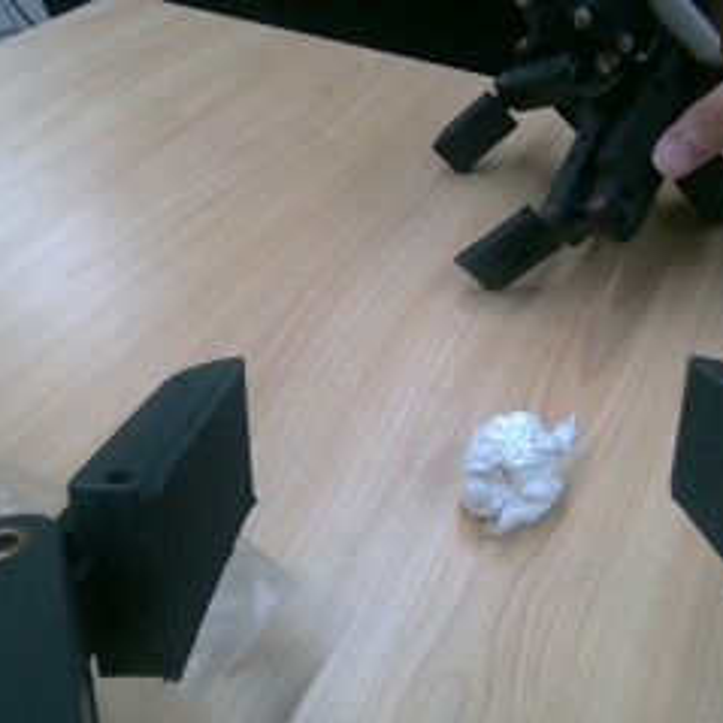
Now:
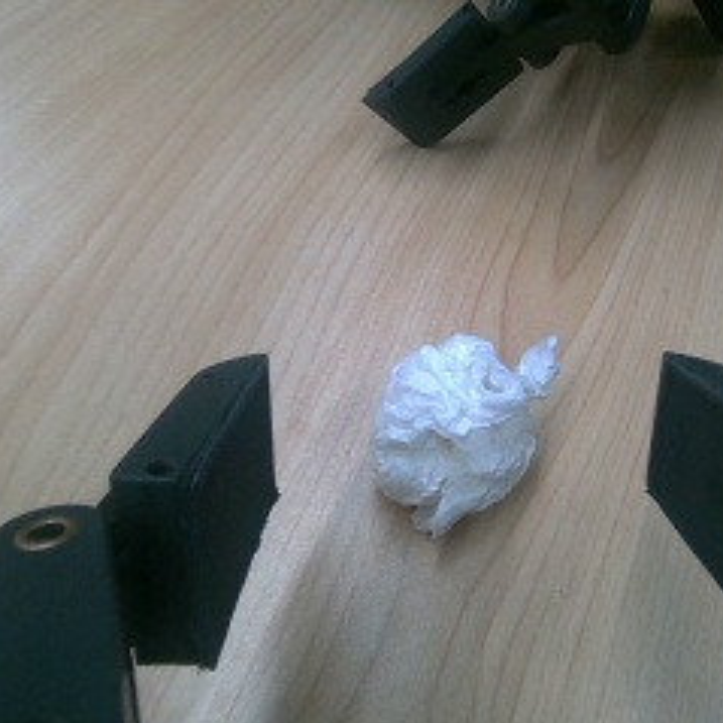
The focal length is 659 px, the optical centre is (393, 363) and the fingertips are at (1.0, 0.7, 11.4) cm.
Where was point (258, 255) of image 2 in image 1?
[382, 357]
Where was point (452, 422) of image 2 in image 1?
[512, 458]
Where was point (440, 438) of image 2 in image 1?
[504, 469]
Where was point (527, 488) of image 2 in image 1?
[558, 513]
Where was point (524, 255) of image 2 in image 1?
[560, 366]
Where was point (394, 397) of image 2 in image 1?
[478, 444]
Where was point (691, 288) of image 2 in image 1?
[675, 394]
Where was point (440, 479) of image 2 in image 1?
[503, 498]
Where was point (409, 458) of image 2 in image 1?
[486, 482]
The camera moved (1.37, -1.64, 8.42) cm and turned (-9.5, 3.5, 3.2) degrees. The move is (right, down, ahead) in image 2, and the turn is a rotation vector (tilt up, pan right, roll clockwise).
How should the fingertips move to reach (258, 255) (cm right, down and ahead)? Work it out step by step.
Match in image 1: (382, 357)
Lens distortion: small
Without the rotation = (382, 357) rotated by (9.5, -3.5, -3.2) degrees = (338, 248)
Disparity in x = 338 - 258 = 80 px
Pixels from centre = 338 - 393 = -55 px
Depth = (focal length * move right - pixels from centre * move ahead) / disparity = (659 * 1.37 - (-55) * 8.42) / 80 = (902.83 - (-463.1)) / 80 = 1365.93 / 80 = 17.1 cm
Right of the camera = (x - centre x) * depth / focal length = (258 - 393) * 17.1 / 659 = -3.5 cm
Down from the camera = (y - centre y) * depth / focal length = (255 - 363) * 17.1 / 659 = -2.8 cm
From the fingertips = (right, down, depth) - fingertips = (-3.5, -2.8, 17.1) - (1.0, 0.7, 11.4) = (-4.5, -3.5, 5.7) cm
Between the fingers? no
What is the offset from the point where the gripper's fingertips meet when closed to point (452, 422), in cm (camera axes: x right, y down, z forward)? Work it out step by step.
Match in image 1: (512, 458)
Lens distortion: small
Without the rotation = (512, 458) rotated by (9.5, -3.5, -3.2) degrees = (472, 342)
Disparity in y = 342 - 422 = -80 px
Pixels from centre = 342 - 363 = -21 px
Depth = (focal length * move down - pixels from centre * move ahead) / disparity = (659 * (-1.64) - (-21) * 8.42) / (-80) = (-1080.76 - (-176.82)) / (-80) = -903.94 / (-80) = 11.3 cm
Right of the camera = (x - centre x) * depth / focal length = (452 - 393) * 11.3 / 659 = 1.0 cm
Down from the camera = (y - centre y) * depth / focal length = (422 - 363) * 11.3 / 659 = 1.0 cm
From the fingertips = (right, down, depth) - fingertips = (1.0, 1.0, 11.3) - (1.0, 0.7, 11.4) = (0.0, 0.3, -0.1) cm
Between the fingers? yes
